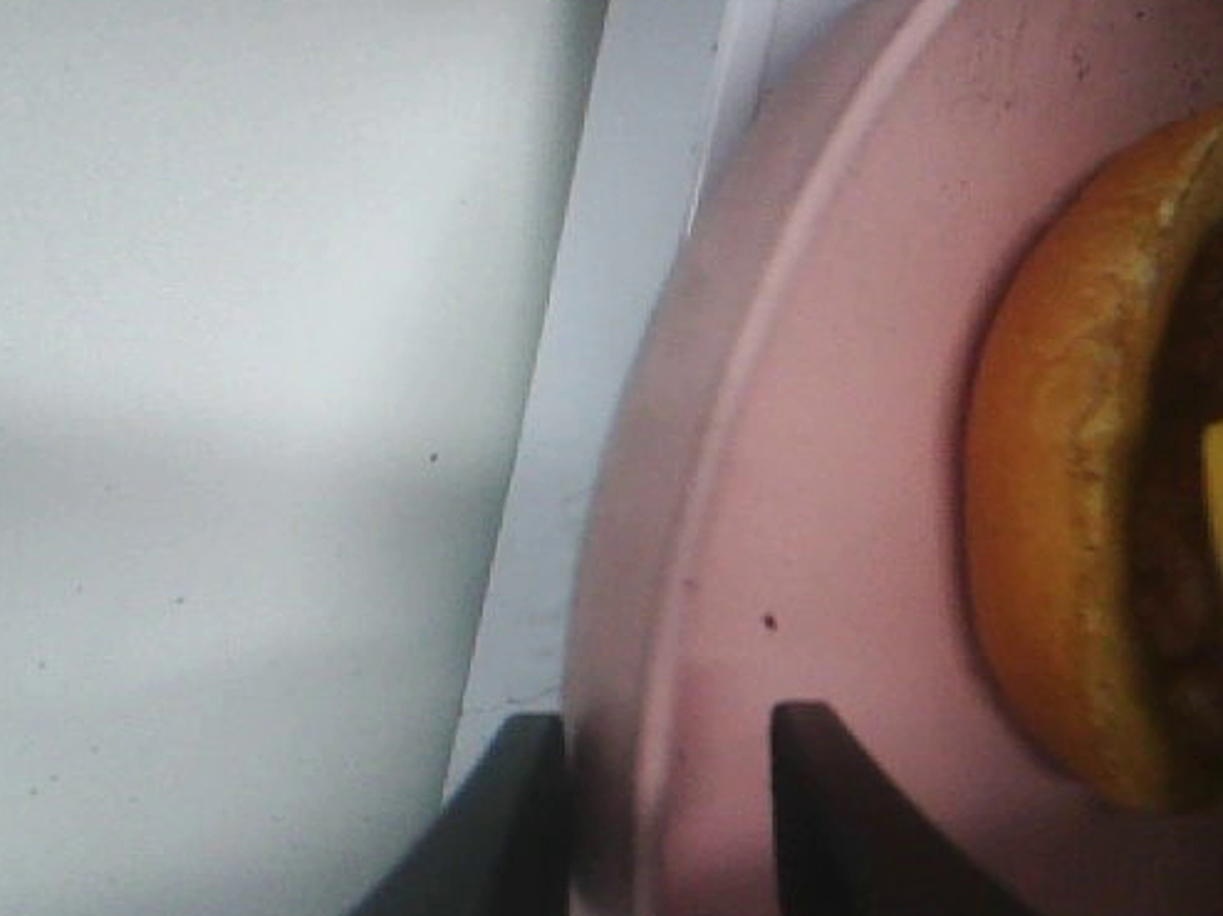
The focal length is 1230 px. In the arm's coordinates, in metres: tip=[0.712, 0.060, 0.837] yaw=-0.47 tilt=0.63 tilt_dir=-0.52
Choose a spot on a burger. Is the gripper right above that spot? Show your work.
Burger: pixel (1154, 444)
Going straight down, the gripper lands at: (315, 507)
Gap right in the picture: about 0.090 m
Gap up in the picture: about 0.013 m
Picture right, in the arm's axes = (cos(yaw), sin(yaw)) = (cos(-0.47), sin(-0.47)) = (0.892, -0.453)
Picture up, in the arm's axes = (-sin(yaw), cos(yaw)) = (0.453, 0.892)
Move = gap right * picture right + gap up * picture up = 0.090 * (0.892, -0.453) + 0.013 * (0.453, 0.892) = (0.086, -0.029) m
New position = tip + move = (0.712, 0.060) + (0.086, -0.029) = (0.798, 0.031) m
Length of the move = sqrt(0.086^2 + (-0.029)^2) = 0.091 m
Lined up (within 0.02 m)? 0.091 >= 0.02, so no
